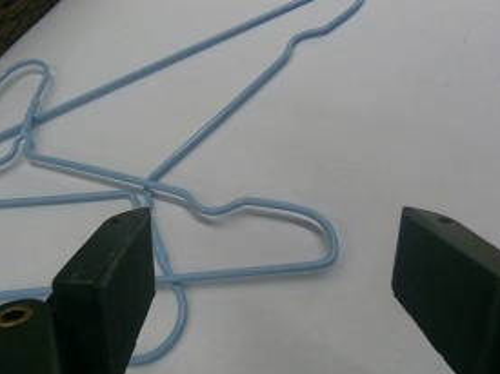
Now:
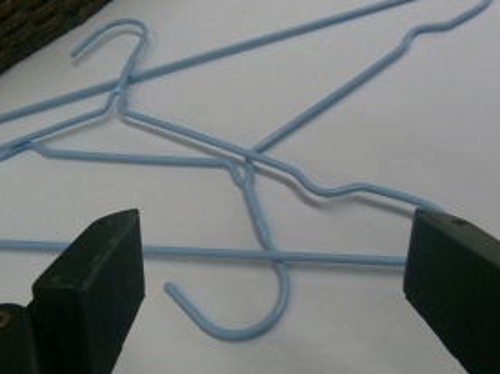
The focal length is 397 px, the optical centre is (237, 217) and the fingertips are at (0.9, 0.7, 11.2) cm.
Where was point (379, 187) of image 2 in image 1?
[262, 200]
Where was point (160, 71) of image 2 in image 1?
[64, 109]
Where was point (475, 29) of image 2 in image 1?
[351, 30]
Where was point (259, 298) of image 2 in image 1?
[161, 321]
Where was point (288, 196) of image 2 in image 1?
[184, 218]
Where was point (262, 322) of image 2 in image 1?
[164, 343]
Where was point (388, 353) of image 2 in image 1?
[277, 357]
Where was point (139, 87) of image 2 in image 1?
[45, 127]
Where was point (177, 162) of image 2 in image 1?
[83, 198]
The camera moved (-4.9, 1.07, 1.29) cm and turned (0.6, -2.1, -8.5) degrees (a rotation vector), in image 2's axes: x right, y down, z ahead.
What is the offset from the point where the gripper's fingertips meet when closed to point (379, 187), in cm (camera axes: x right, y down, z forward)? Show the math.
Match in image 1: (262, 200)
Lens distortion: small
With the camera's turn undone = (262, 200) rotated by (-0.6, 2.1, 8.5) degrees = (279, 209)
Disparity in x = 279 - 379 = -100 px
Pixels from centre = 279 - 237 = 42 px
Depth = (focal length * move right - pixels from centre * move ahead) / disparity = (397 * (-4.9) - 42 * 1.29) / (-100) = (-1945.3 - 54.18) / (-100) = -1999.48 / (-100) = 20.0 cm
Right of the camera = (x - centre x) * depth / focal length = (379 - 237) * 20.0 / 397 = 7.2 cm
Down from the camera = (y - centre y) * depth / focal length = (187 - 217) * 20.0 / 397 = -1.5 cm
From the fingertips = (right, down, depth) - fingertips = (7.2, -1.5, 20.0) - (0.9, 0.7, 11.2) = (6.3, -2.2, 8.8) cm
Is that point where the fingertips would close? no
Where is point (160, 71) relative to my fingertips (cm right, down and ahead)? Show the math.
Match in image 1: (64, 109)
Lens distortion: small
With the camera's turn undone = (64, 109) rotated by (-0.6, 2.1, 8.5) degrees = (99, 92)
Disparity in x = 99 - 160 = -61 px
Pixels from centre = 99 - 237 = -138 px
Depth = (focal length * move right - pixels from centre * move ahead) / disparity = (397 * (-4.9) - (-138) * 1.29) / (-61) = (-1945.3 - (-178.02)) / (-61) = -1767.28 / (-61) = 29.0 cm
Right of the camera = (x - centre x) * depth / focal length = (160 - 237) * 29.0 / 397 = -5.6 cm
Down from the camera = (y - centre y) * depth / focal length = (71 - 217) * 29.0 / 397 = -10.7 cm
From the fingertips = (right, down, depth) - fingertips = (-5.6, -10.7, 29.0) - (0.9, 0.7, 11.2) = (-6.5, -11.4, 17.8) cm
Is that point where the fingertips would close? no
